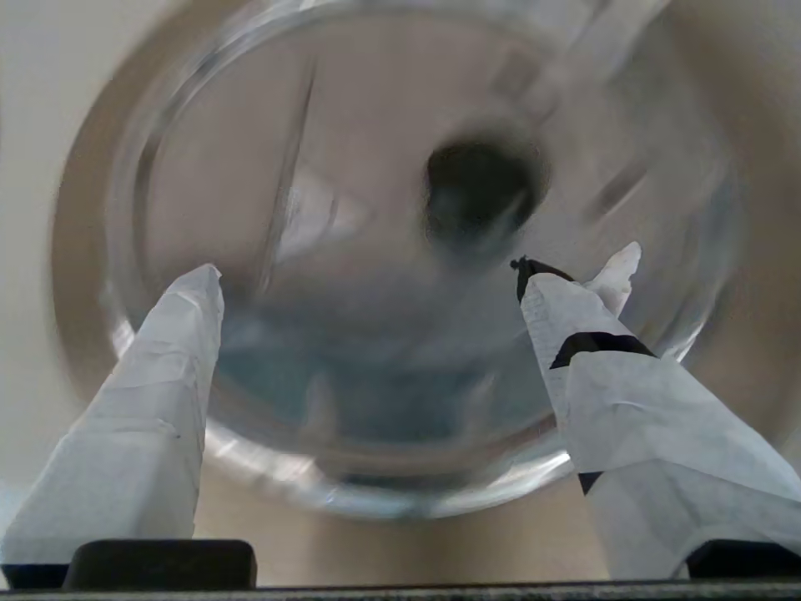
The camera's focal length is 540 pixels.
### I need the width of the knob. In inches, please. Digits only.
1.8

### Length of the straight line joining the knob and the lid, in inches? Digits only.
1.7

### Give the depth of the lid relative to the camera. In inches, please. Digits only.
9.0

